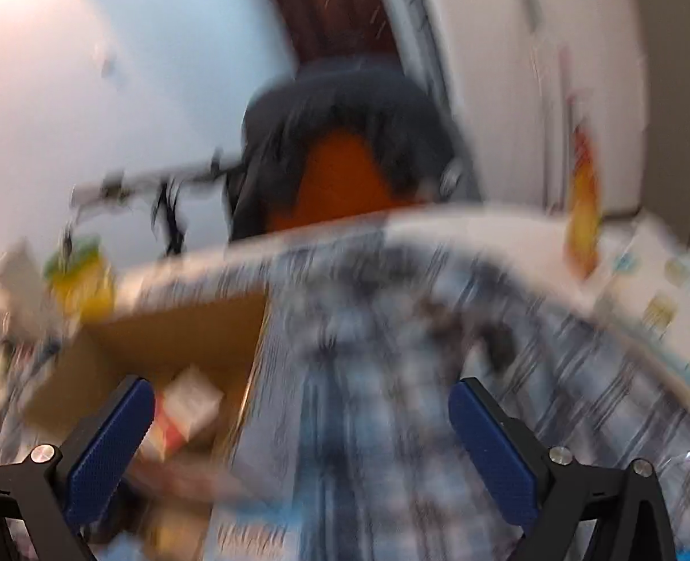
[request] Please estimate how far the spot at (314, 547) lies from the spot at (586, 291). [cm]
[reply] It comes to 31.6 centimeters.
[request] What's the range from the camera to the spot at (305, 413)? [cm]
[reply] It's 25.8 centimeters away.
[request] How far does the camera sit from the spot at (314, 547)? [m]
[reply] The depth is 0.174 meters.
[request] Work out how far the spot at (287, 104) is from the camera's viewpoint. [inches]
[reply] Approximately 24.8 inches.
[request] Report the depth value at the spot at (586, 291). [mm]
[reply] About 286 millimeters.
